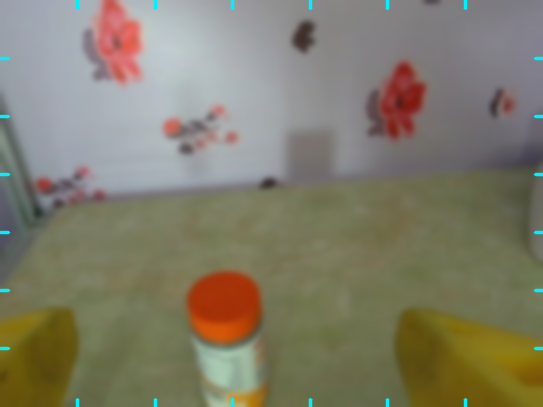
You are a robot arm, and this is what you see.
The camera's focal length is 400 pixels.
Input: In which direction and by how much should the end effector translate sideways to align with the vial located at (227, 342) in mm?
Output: It comes to 6 mm to the left.
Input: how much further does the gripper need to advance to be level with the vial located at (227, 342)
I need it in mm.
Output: It's 110 mm.
